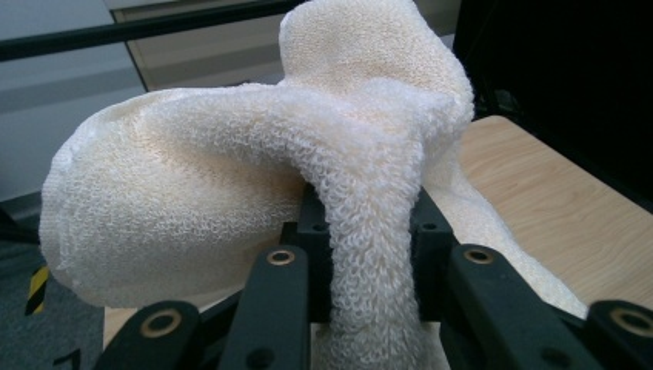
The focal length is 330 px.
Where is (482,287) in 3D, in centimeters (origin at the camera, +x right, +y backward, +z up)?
(3.0, -6.3, -1.9)

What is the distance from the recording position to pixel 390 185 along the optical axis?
0.085 m

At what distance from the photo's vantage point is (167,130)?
0.319 feet

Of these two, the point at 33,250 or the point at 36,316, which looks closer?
the point at 36,316

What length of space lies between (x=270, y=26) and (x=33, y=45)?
2.317 ft

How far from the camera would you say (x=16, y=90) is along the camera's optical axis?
3.379 ft

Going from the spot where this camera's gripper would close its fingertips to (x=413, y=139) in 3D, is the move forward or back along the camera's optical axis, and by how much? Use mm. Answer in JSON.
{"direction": "back", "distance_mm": 20}

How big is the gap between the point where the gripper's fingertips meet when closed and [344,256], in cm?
3.6

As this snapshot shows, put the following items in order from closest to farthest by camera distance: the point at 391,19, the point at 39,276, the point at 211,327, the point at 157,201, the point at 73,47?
the point at 211,327, the point at 157,201, the point at 391,19, the point at 73,47, the point at 39,276

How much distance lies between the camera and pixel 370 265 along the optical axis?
7.8 centimetres

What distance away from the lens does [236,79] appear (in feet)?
4.251

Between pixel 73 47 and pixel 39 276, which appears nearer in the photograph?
pixel 73 47

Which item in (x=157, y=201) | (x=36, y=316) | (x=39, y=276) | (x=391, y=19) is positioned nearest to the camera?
(x=157, y=201)

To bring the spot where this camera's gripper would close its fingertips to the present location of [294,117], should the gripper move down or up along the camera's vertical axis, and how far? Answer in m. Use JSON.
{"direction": "up", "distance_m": 0.024}

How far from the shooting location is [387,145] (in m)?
0.089

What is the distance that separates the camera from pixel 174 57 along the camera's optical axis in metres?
1.161

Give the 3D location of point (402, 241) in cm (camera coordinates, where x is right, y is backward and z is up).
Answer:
(1.9, -8.1, -1.4)

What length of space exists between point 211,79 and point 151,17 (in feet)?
0.957

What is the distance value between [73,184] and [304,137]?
71 millimetres

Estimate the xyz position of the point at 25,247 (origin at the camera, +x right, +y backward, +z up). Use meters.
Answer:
(-1.116, -1.232, -0.235)

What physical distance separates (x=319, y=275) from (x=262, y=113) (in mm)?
45

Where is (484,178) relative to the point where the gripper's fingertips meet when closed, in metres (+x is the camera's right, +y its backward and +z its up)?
(0.274, -0.481, 0.018)

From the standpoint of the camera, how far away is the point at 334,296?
0.259ft

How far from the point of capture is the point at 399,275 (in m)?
0.079

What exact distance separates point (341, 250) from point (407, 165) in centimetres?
2.9

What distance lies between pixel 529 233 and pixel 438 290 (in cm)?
51.2

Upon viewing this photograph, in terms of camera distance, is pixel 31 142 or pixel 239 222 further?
pixel 31 142
